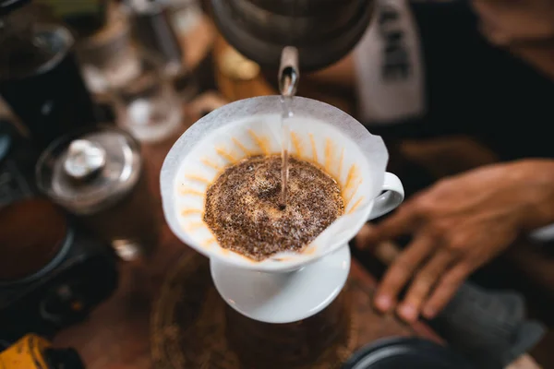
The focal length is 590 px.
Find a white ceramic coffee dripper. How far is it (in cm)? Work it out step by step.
Position in the image: (308, 142)
Edge pixels: (266, 96), (292, 321)
Apparent span = sqrt((292 - 266)**2 + (321 - 96)**2) = 226 px
Real span ~ 12.0 cm
Distance from the camera = focal length * real span / apparent span = 590 * 12.0 / 226 = 31.3 cm
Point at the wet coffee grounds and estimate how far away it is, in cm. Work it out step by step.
Position in the image: (263, 210)
Edge pixels: (204, 214), (341, 197)
Apparent span = sqrt((341 - 204)**2 + (214 - 197)**2) = 138 px
Real span ~ 7.3 cm
Distance from the camera = focal length * real span / apparent span = 590 * 7.3 / 138 = 31.2 cm
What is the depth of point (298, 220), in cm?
31.0
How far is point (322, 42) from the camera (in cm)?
32.9
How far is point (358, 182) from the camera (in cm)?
29.3
